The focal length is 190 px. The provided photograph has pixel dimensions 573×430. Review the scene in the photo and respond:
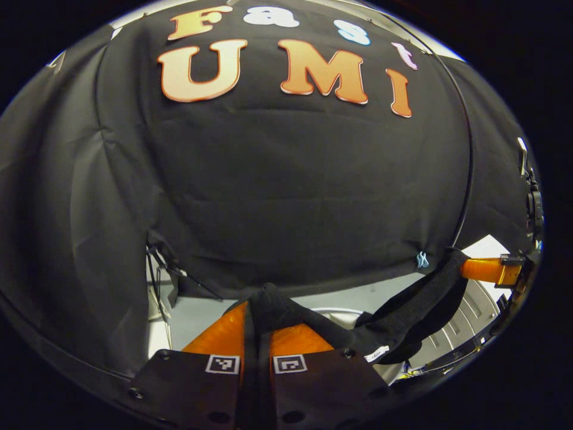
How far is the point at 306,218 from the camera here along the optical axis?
80.2cm

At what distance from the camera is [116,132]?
0.393 meters

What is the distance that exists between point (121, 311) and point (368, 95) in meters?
1.286

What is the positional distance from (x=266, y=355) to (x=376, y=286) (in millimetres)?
1260

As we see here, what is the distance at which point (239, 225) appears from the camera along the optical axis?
0.766 meters

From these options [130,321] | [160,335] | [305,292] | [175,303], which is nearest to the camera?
[130,321]

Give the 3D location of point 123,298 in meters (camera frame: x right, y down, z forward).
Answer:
(-0.573, 0.352, 0.435)

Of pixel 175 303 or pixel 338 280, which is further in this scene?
pixel 338 280

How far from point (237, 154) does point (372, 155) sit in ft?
1.683

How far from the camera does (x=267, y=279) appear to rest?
0.984m

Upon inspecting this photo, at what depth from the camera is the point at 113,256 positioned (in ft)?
1.419

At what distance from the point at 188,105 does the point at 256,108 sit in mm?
221

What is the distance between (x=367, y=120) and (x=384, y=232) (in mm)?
642

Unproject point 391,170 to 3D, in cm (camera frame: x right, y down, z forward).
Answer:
(46.4, -21.6, 72.6)

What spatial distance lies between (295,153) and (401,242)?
910mm

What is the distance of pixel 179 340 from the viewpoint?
0.575 m

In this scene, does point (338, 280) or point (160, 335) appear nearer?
point (160, 335)

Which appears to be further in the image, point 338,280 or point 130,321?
point 338,280

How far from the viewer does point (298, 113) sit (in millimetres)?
548

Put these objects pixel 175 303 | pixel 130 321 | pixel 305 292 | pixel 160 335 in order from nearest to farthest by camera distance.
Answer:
pixel 130 321, pixel 160 335, pixel 175 303, pixel 305 292

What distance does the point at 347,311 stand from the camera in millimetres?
448

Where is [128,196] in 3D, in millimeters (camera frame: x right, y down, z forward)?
(-548, -79, 497)

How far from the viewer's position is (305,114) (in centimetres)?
55.4
